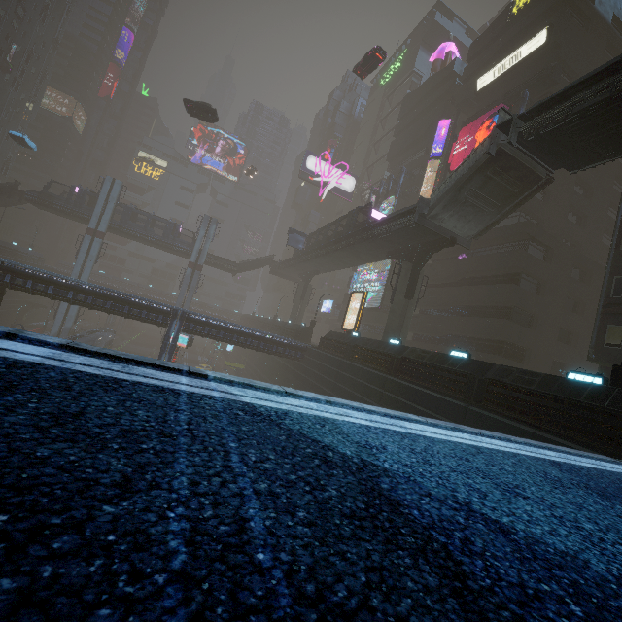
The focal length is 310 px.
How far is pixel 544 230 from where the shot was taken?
2656 centimetres

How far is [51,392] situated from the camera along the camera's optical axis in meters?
1.99

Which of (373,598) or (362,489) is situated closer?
(373,598)

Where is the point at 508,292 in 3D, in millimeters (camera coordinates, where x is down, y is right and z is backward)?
(-1548, 16157, -25406)

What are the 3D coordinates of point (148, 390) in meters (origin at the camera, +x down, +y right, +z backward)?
(0.66, -1.35, -2.59)

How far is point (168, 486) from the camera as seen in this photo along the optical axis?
4.45 ft

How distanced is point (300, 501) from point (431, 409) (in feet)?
52.0

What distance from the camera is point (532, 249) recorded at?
26.8 m

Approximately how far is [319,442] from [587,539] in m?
1.91

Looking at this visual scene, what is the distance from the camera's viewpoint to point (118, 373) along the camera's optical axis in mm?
2807

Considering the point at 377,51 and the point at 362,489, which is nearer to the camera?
the point at 362,489

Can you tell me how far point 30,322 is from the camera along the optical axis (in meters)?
63.2

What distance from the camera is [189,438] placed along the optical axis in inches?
74.3

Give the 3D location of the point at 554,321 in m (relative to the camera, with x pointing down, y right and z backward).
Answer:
(0.90, 21.43, -27.38)

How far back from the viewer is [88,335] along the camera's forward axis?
136ft

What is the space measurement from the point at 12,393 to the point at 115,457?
3.03 feet

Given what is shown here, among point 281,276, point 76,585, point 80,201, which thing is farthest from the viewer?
point 281,276

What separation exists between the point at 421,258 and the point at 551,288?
12.3 m

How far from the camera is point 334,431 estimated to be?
2.97 meters

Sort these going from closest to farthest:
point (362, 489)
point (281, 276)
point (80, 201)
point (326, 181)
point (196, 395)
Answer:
point (362, 489) → point (196, 395) → point (80, 201) → point (281, 276) → point (326, 181)

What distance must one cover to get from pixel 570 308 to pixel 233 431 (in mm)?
36620

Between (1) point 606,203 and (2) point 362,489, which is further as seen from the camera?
(1) point 606,203

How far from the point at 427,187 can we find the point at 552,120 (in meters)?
27.3
